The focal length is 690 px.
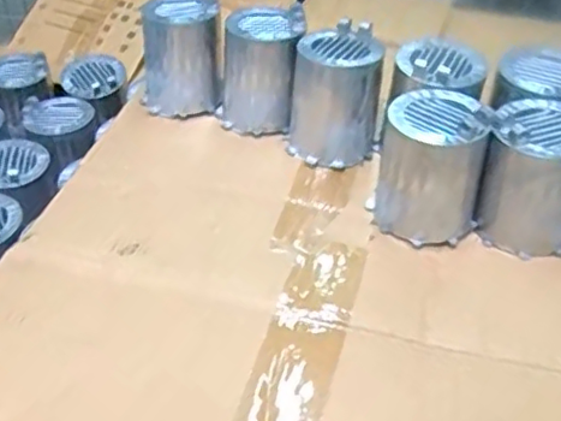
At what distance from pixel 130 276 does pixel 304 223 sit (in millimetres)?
172

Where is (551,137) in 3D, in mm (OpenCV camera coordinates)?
(222, -60, 590)

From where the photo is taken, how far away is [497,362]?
556mm

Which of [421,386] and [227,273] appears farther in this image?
[227,273]

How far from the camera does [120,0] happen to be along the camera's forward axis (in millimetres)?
1121

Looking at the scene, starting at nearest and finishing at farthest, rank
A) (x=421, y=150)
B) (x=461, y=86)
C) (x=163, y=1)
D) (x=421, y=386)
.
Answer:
(x=421, y=386), (x=421, y=150), (x=461, y=86), (x=163, y=1)

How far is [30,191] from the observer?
73.2 centimetres

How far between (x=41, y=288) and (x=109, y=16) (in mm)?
668

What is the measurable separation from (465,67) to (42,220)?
43.0 centimetres

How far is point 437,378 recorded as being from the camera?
54.2 cm

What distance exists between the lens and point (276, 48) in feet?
2.341

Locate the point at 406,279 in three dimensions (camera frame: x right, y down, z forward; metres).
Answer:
(0.109, 0.060, 0.617)

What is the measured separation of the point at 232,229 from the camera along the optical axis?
649 millimetres

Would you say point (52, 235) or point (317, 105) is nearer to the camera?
point (52, 235)

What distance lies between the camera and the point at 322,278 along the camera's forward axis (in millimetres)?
605

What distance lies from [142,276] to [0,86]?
43.1cm

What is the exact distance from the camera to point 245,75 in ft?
2.413

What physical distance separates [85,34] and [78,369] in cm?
72.4

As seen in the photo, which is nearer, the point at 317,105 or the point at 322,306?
the point at 322,306

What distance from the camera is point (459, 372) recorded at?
1.794 feet

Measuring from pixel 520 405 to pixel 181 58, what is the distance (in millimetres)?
472

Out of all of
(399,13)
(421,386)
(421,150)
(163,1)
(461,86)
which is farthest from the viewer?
(399,13)

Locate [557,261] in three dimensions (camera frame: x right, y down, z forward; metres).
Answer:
(0.246, 0.045, 0.643)
